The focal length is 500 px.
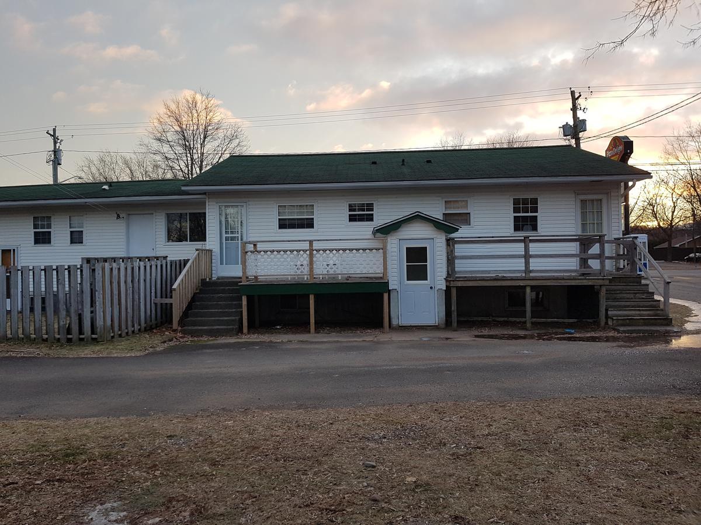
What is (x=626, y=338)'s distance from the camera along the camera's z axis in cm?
1105

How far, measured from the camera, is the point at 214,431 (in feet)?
16.3

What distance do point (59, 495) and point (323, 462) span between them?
1.95 meters

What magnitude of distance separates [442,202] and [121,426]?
38.2 ft

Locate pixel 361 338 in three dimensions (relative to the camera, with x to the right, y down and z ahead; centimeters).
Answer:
(27, 179, 1161)

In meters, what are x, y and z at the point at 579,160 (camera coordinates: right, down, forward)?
(7.25, -3.22, 15.66)

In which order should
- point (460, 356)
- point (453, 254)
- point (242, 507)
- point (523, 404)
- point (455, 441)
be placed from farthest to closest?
point (453, 254) > point (460, 356) > point (523, 404) > point (455, 441) > point (242, 507)

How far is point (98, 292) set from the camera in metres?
10.8

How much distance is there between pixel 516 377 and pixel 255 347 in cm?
553

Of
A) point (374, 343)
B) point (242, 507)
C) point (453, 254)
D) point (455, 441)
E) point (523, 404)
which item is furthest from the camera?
point (453, 254)

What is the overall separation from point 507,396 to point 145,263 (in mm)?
9437

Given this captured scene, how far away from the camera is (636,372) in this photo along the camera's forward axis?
7.53 metres

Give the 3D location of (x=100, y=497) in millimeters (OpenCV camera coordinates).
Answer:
(-1801, 1691, 3562)

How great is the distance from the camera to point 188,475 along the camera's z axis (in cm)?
388

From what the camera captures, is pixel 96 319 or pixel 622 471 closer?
pixel 622 471

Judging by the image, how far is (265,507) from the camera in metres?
3.34

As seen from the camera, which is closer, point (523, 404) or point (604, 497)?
point (604, 497)

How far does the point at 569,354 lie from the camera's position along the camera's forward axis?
357 inches

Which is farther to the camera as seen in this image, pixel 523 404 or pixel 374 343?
pixel 374 343

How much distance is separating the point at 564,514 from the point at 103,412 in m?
5.17

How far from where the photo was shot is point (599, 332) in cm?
1201

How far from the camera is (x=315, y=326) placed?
44.6 ft

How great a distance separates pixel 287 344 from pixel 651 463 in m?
7.98
